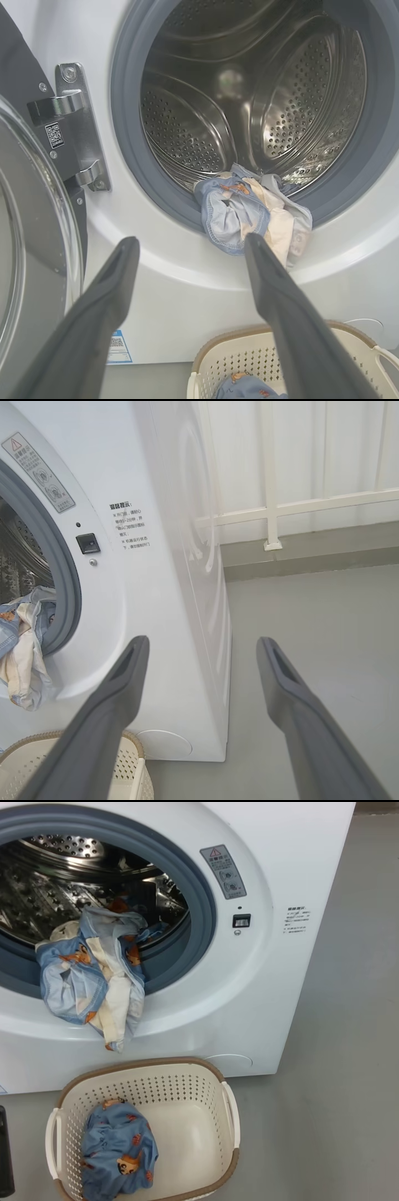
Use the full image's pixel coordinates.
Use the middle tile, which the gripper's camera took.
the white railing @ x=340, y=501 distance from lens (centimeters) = 108.4
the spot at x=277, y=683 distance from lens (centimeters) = 8.2
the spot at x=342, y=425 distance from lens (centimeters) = 97.7
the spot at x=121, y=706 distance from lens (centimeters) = 7.6
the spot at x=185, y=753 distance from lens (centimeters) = 47.5
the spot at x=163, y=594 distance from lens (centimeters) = 30.7
